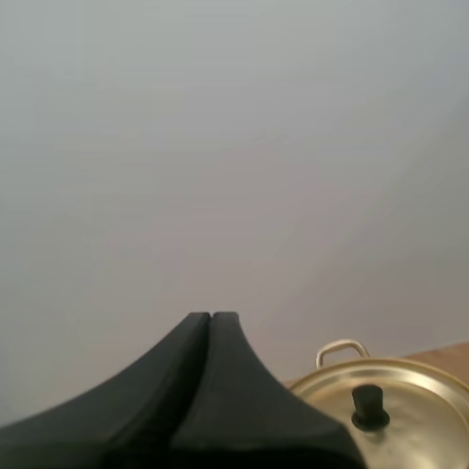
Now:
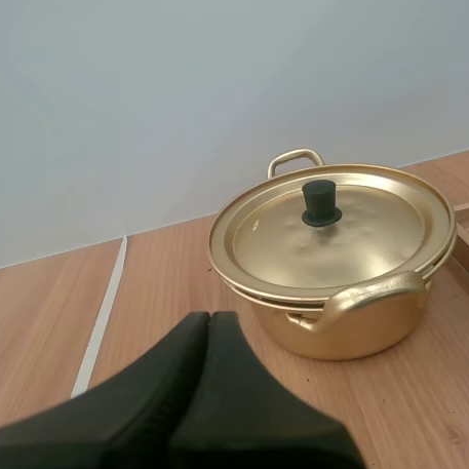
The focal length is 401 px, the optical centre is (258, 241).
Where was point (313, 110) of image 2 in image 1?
[356, 295]
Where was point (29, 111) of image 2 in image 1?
[110, 290]
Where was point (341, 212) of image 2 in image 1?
[388, 417]
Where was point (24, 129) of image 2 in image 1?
[102, 305]
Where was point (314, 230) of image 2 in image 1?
[364, 434]
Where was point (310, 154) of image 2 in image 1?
[356, 345]
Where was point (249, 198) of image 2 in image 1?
[301, 389]
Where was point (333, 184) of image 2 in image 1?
[379, 389]
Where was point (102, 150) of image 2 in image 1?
[165, 324]
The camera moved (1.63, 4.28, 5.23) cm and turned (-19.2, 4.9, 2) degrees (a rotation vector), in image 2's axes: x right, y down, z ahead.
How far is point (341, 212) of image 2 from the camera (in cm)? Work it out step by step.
Match in image 1: (388, 417)
Lens distortion: small
Corrected for the turn = (388, 417) rotated by (19.2, -4.9, -2) degrees = (345, 267)
Disparity in y = 267 - 212 = 55 px
Pixels from centre = 267 - 241 = 26 px
Depth = (focal length × move down - pixels from centre × move ahead) / disparity = (401 × 4.28 - 26 × 5.23) / 55 = (1716.28 - 135.98) / 55 = 1580.3 / 55 = 28.7 cm
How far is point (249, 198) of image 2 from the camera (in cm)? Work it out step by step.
Match in image 1: (301, 389)
Lens distortion: small
Corrected for the turn = (301, 389) rotated by (19.2, -4.9, -2) degrees = (267, 247)
Disparity in y = 247 - 198 = 49 px
Pixels from centre = 247 - 241 = 6 px
Depth = (focal length × move down - pixels from centre × move ahead) / disparity = (401 × 4.28 - 6 × 5.23) / 49 = (1716.28 - 31.38) / 49 = 1684.9 / 49 = 34.4 cm
